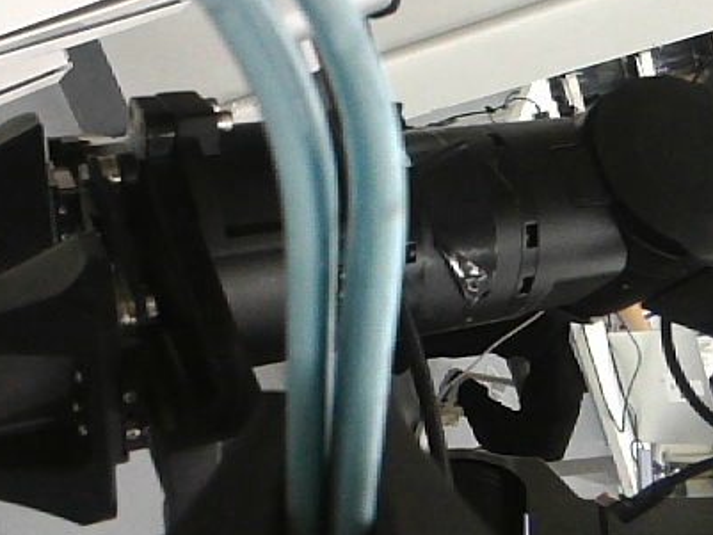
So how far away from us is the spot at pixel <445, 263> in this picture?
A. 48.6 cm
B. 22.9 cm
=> B
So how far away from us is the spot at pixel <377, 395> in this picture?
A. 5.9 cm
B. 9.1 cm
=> B
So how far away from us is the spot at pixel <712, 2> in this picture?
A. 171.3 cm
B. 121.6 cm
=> B
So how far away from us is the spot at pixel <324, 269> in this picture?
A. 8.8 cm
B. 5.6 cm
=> A
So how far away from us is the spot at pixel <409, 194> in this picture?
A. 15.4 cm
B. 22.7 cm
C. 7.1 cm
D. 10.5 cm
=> B
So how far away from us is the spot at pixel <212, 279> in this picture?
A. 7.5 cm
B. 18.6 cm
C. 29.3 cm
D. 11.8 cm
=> B
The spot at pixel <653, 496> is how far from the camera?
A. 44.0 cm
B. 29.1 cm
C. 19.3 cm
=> A
